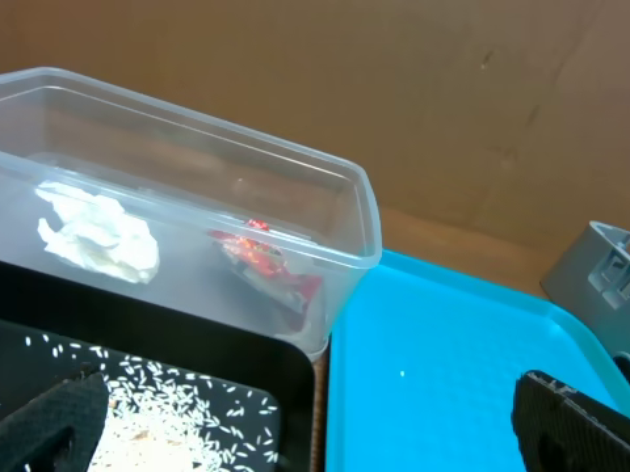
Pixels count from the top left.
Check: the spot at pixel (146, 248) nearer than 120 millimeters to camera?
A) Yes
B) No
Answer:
B) No
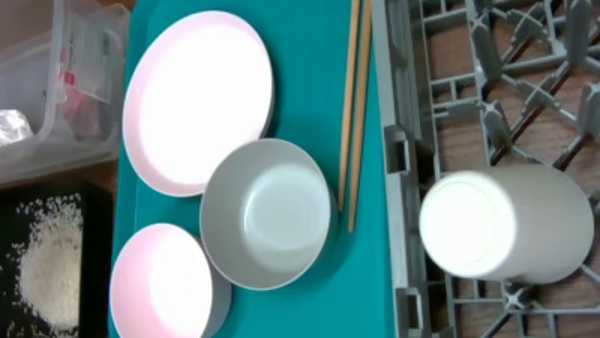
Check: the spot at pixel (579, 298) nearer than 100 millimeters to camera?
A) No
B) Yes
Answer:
A) No
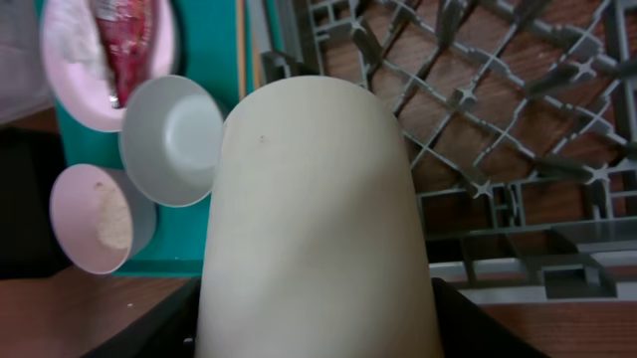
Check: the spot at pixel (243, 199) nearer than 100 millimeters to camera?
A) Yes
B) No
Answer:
A) Yes
